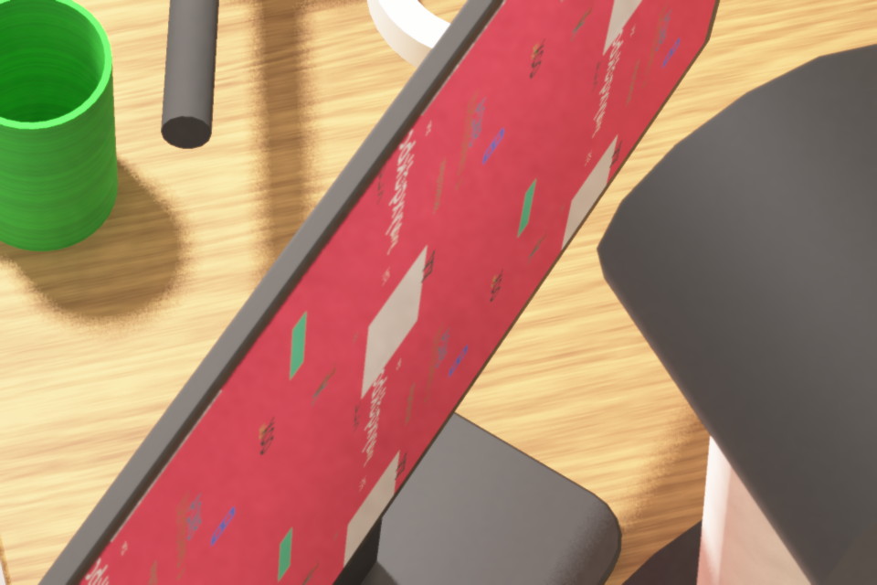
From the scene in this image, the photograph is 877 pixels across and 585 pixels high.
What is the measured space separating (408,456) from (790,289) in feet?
1.542

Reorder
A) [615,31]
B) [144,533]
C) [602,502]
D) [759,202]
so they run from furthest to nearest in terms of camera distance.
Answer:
[602,502] → [615,31] → [144,533] → [759,202]

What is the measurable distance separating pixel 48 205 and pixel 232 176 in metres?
0.103

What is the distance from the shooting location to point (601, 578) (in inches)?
56.84

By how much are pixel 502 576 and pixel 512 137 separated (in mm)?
323

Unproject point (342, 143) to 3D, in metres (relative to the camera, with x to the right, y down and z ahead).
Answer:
(-0.046, -0.071, 1.548)

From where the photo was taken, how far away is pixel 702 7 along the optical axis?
139.5 cm

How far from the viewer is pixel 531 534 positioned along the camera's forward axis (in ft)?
4.761

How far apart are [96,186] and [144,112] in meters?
0.078

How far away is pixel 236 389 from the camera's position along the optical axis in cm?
99.7

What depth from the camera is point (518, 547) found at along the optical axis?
1.448 meters

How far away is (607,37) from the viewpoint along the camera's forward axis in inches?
48.79

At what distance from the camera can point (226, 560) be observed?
1.111 meters

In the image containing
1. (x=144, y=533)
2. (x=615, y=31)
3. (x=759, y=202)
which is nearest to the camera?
(x=759, y=202)

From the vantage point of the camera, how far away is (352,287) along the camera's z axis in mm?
1067

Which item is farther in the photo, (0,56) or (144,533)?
(0,56)

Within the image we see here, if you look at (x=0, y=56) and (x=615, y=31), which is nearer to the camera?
(x=615, y=31)

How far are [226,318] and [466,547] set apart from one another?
0.527 ft

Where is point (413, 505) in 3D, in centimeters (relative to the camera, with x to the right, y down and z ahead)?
(-1.1, 9.6, 145.4)

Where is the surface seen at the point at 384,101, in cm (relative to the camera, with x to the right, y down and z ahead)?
(-2.6, -9.2, 156.0)

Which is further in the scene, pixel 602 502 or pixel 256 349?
pixel 602 502

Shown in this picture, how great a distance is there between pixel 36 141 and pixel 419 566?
0.832ft

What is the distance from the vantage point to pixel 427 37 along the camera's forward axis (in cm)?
155.0
